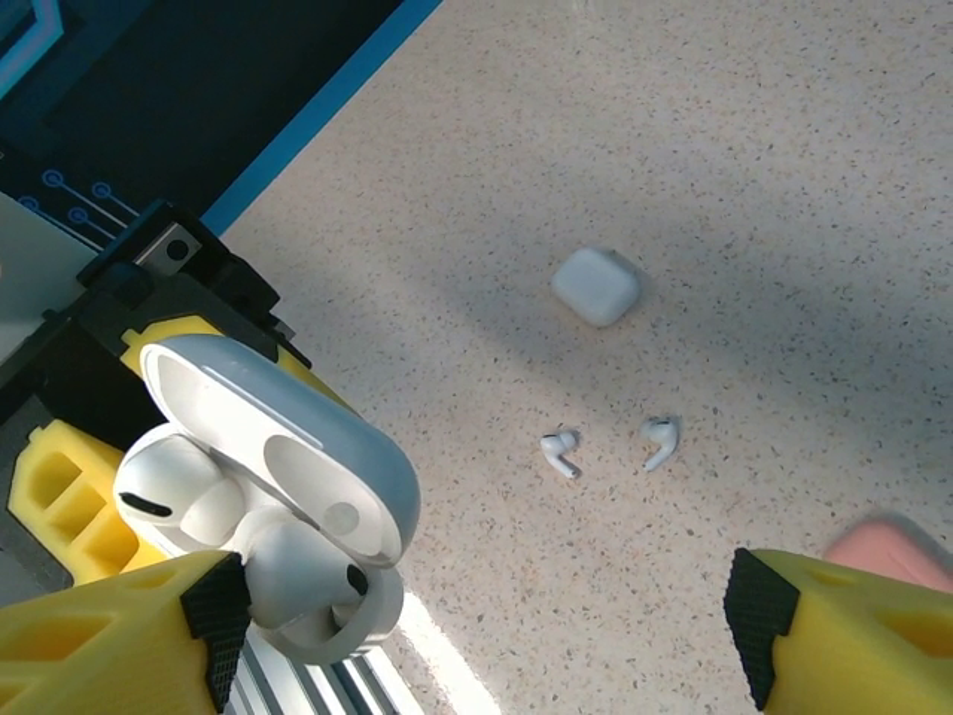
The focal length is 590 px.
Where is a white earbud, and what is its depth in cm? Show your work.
Pixel: (560, 443)
Edges: (559, 432), (561, 471)
Size in pixels = sqrt((561 - 559)**2 + (471 - 432)**2) = 39 px
Actual size ~ 2.5 cm
Depth = focal length * actual size / size in pixels = 590 * 2.5 / 39 = 37.8 cm
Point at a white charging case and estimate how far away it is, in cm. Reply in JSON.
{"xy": [306, 455], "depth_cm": 9.3}
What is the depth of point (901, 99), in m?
0.385
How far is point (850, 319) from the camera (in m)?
0.342
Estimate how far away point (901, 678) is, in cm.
5.6
